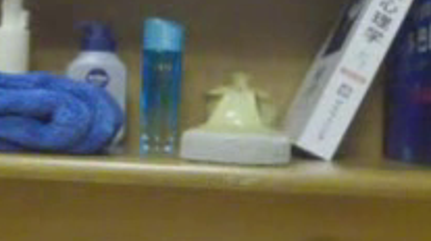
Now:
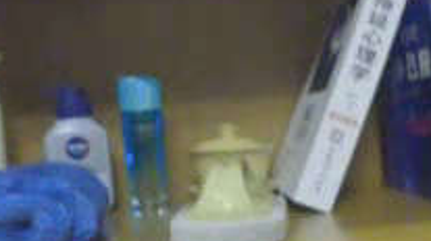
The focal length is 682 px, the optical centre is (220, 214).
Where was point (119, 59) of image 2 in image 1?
[148, 5]
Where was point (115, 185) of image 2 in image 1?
[129, 115]
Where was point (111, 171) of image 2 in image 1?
[126, 104]
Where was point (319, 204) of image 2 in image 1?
[320, 152]
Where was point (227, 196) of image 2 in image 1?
[238, 115]
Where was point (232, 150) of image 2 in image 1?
[242, 98]
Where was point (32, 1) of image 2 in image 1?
out of view
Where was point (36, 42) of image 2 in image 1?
out of view
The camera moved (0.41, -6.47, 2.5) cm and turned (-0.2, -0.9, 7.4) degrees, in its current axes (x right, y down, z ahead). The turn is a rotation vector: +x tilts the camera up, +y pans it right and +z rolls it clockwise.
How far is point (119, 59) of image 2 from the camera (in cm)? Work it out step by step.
Same point in image 1: (148, 5)
Lens distortion: too large to triangulate
Depth by eye ≈ 70.6 cm
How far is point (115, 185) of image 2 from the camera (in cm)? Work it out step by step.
Same point in image 1: (129, 115)
Lens distortion: too large to triangulate
Depth by eye ≈ 69.1 cm
